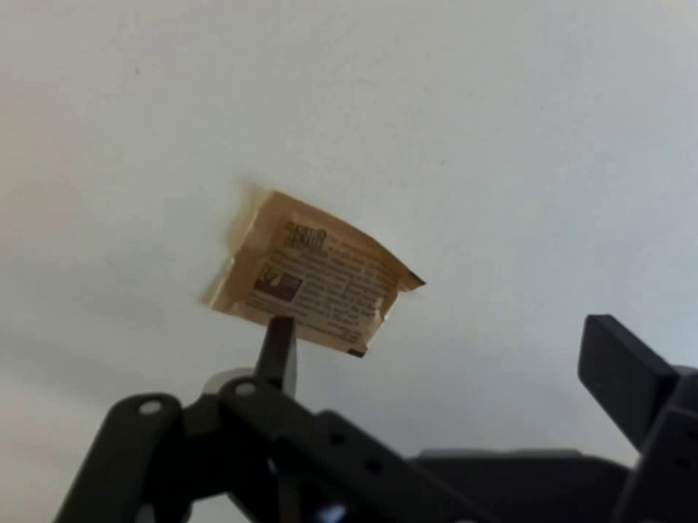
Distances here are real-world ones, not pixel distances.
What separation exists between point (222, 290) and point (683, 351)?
21.1 centimetres

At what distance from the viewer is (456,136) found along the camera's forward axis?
17.4 cm

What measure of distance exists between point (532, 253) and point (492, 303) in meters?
0.025

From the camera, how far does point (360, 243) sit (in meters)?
0.184

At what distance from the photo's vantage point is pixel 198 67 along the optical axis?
0.484 ft

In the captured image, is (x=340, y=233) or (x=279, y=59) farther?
(x=340, y=233)

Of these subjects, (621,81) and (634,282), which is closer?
(621,81)

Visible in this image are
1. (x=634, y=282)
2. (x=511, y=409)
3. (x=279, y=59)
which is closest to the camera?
(x=279, y=59)

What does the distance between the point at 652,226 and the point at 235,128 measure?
0.532 ft

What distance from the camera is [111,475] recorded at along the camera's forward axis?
88mm

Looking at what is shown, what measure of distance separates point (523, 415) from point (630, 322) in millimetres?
63

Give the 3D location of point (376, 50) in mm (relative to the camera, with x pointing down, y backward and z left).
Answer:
(-61, -156, -8)

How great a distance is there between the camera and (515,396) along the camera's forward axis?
0.788ft

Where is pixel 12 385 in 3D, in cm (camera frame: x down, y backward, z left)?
(4.3, -18.4, 11.7)

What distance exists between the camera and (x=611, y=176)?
0.638 feet

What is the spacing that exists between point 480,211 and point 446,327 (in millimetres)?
50

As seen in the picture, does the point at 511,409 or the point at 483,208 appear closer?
the point at 483,208

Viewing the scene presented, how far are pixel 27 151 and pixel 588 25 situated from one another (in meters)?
0.170

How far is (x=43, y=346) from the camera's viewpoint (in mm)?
179

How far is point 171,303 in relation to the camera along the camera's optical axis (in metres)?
0.181

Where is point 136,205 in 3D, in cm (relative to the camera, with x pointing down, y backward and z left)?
(-1.7, -16.2, 6.5)

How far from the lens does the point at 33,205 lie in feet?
0.512

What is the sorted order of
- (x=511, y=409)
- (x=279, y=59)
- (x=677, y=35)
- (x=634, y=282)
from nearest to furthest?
(x=279, y=59)
(x=677, y=35)
(x=634, y=282)
(x=511, y=409)
